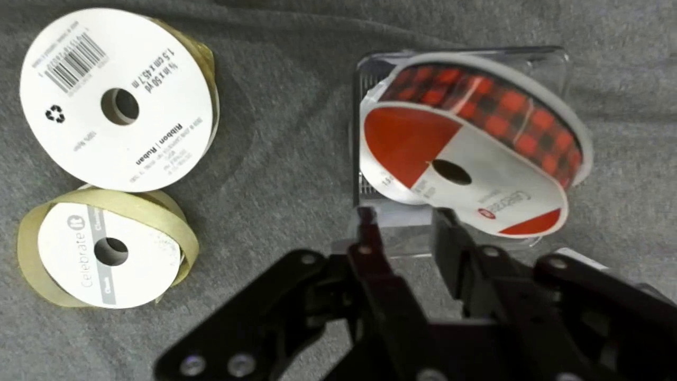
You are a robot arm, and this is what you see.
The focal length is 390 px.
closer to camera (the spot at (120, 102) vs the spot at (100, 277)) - the spot at (120, 102)
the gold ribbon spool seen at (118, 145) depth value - 207 mm
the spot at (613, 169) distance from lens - 286 mm
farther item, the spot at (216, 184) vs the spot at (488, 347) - the spot at (216, 184)
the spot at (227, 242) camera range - 270 mm
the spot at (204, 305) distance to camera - 284 mm
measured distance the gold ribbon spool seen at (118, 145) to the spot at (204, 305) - 134 mm
